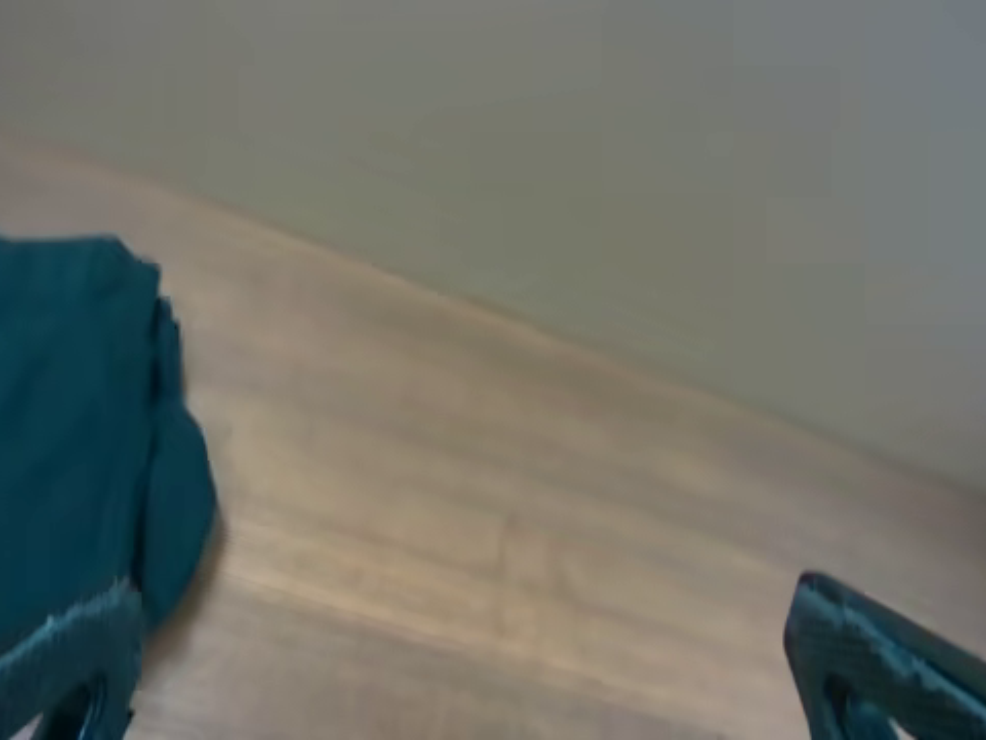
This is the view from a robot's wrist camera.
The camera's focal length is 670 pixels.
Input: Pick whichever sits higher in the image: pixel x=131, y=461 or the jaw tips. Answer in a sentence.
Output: Pixel x=131, y=461 is higher in the image.
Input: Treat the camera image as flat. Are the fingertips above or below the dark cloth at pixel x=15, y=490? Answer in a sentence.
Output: The fingertips appear below the dark cloth at pixel x=15, y=490 in the camera image.
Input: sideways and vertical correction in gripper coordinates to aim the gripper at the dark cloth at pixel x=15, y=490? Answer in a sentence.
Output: In gripper coordinates, pointing the fingers straight at the dark cloth at pixel x=15, y=490 calls for a shift of 0.171 meters left and 0.077 meters down.
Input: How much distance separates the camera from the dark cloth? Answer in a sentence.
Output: The depth at the dark cloth is 0.248 meters.
